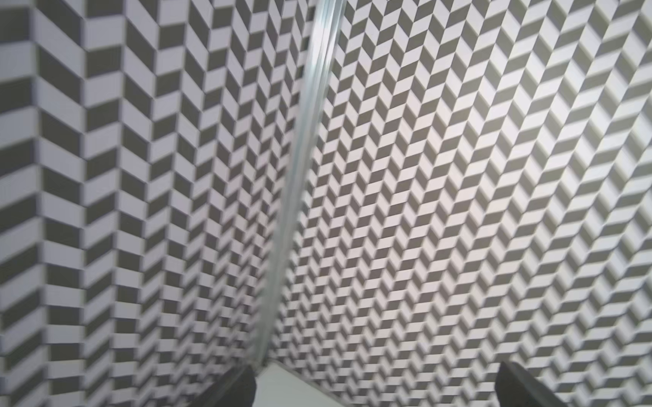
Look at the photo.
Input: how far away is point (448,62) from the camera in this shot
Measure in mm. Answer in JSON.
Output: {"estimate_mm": 390}
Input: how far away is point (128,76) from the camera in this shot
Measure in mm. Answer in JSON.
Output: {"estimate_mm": 263}
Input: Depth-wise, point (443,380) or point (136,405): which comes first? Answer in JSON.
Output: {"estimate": "point (136,405)"}
